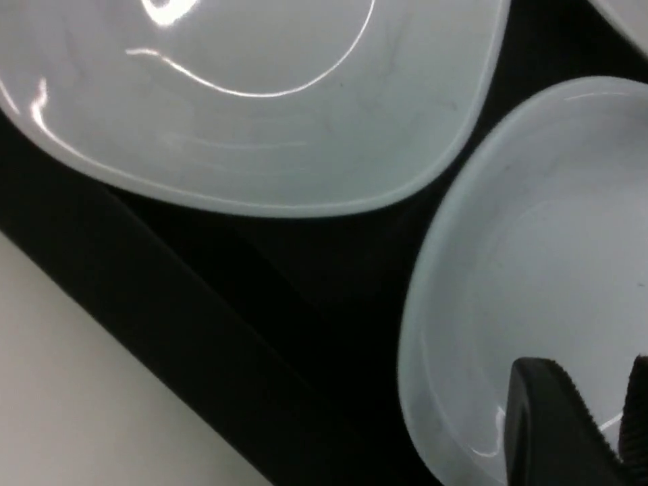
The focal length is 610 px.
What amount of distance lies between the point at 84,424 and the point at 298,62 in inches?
4.68

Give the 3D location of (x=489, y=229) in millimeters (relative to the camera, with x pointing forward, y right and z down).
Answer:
(172, 47, -4)

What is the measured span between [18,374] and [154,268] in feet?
0.191

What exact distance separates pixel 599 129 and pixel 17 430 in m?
0.183

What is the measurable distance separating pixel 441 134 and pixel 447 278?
3.9 centimetres

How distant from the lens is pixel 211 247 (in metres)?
0.168

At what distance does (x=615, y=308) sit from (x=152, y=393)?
0.463 ft

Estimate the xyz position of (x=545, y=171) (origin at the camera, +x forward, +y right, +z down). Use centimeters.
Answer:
(17.0, 6.3, -2.0)

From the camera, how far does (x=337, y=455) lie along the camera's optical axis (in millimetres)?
162

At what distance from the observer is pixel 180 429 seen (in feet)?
0.596

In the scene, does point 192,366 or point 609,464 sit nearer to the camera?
point 609,464

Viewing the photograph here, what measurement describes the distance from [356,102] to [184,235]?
0.058 metres

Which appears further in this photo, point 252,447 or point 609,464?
point 252,447

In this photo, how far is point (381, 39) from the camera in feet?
0.543

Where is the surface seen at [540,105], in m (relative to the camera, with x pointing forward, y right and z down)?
(0.155, 0.056, -0.035)

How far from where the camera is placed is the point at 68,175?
0.146 metres

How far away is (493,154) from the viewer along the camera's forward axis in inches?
6.14

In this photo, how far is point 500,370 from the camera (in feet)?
0.594

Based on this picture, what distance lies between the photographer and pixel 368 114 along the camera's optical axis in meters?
0.161

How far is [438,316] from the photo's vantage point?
16.6 centimetres
